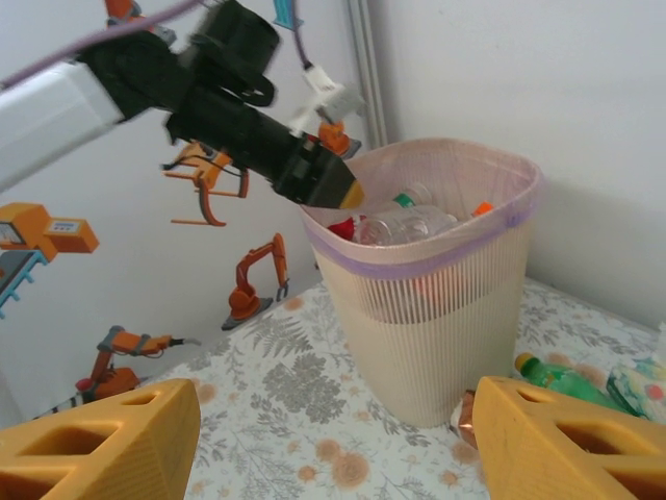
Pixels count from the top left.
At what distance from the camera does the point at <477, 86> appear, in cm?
Approximately 70.5 centimeters.

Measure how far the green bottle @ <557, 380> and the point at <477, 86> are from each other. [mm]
My estimate is 489 millimeters.

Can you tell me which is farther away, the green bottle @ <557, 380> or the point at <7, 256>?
The point at <7, 256> sits farther back.

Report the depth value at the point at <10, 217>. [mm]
The point at <10, 217> sits about 593 millimeters away.

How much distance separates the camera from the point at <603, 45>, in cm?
Close to 52.3 centimeters.

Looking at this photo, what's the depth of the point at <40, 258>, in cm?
Roughly 63.1 centimeters from the viewpoint.

